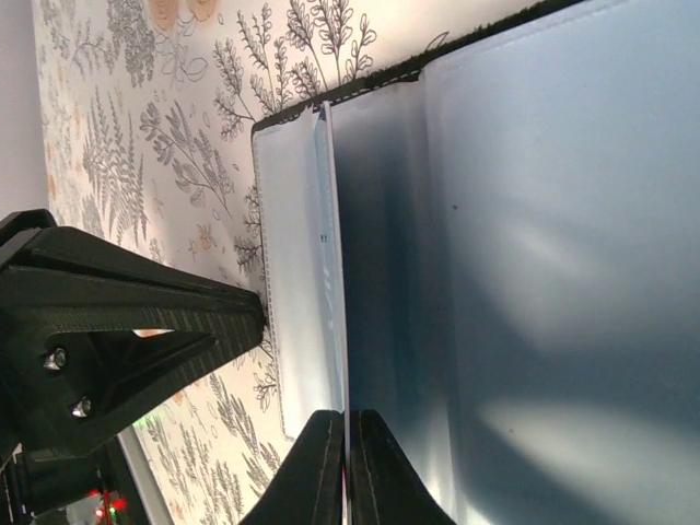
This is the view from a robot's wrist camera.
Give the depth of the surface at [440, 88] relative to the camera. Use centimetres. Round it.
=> Approximately 9 centimetres.
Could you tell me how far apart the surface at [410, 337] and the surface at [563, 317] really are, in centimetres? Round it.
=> Approximately 4 centimetres.
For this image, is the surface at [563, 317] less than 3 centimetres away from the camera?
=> No.
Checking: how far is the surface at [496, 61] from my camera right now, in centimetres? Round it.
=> Approximately 8 centimetres.
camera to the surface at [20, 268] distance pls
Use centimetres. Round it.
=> Approximately 14 centimetres.
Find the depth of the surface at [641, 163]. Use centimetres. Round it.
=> Approximately 7 centimetres.
